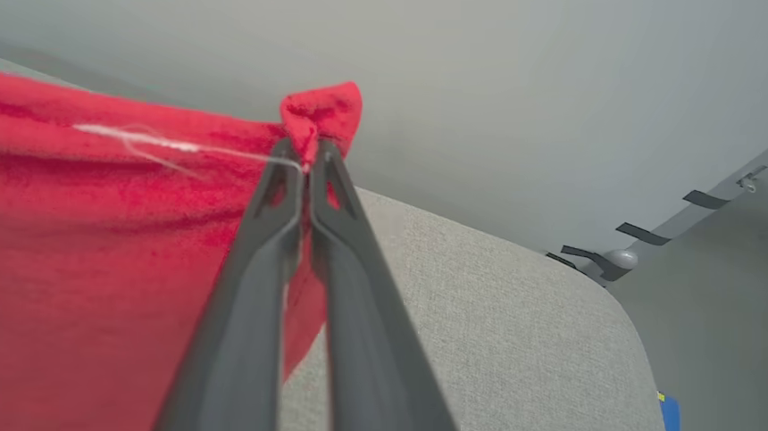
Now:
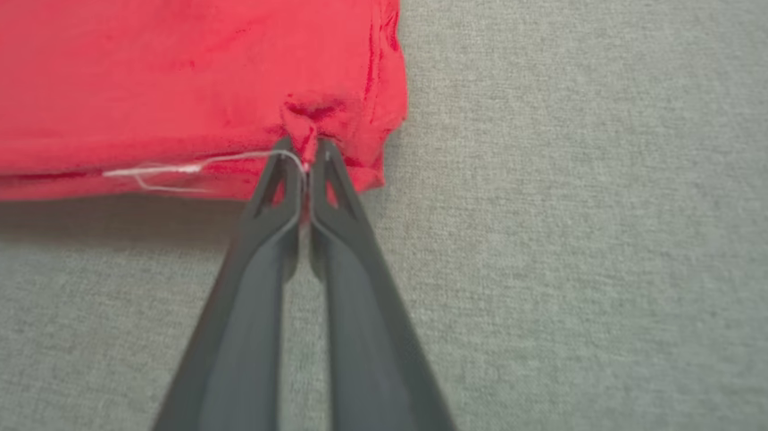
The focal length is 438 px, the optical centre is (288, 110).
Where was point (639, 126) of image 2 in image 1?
out of view
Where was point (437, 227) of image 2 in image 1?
out of view
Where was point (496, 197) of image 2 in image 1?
out of view
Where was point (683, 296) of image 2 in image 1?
out of view
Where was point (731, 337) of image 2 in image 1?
out of view
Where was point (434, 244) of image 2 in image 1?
out of view
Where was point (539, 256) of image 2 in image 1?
out of view
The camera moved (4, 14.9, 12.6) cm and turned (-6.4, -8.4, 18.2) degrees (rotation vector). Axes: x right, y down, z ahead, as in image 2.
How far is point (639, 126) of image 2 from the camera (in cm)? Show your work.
In image 1: out of view, so can't triangulate
Depth ≈ 17.8 cm
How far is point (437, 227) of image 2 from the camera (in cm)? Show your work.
In image 1: out of view, so can't triangulate
Depth ≈ 16.3 cm
